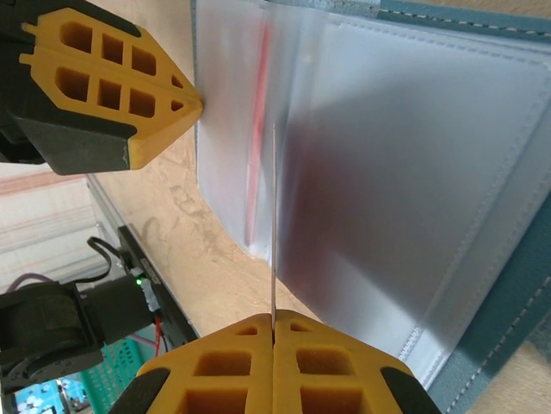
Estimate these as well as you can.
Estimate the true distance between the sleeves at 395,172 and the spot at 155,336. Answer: They're about 0.404 m apart.
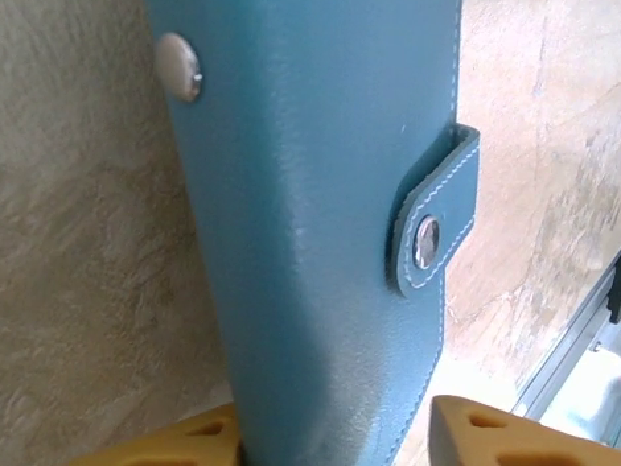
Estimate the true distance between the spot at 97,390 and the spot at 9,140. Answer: They're about 0.042 m apart.
